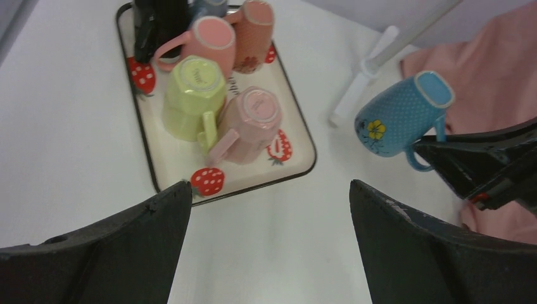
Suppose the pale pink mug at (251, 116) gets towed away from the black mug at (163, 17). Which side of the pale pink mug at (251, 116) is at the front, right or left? Right.
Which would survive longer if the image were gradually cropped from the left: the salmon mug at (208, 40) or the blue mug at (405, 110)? The blue mug.
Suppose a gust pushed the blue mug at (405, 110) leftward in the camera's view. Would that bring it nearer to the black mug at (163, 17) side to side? Yes.
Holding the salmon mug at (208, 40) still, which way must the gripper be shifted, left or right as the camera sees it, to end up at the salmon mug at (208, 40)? Left.
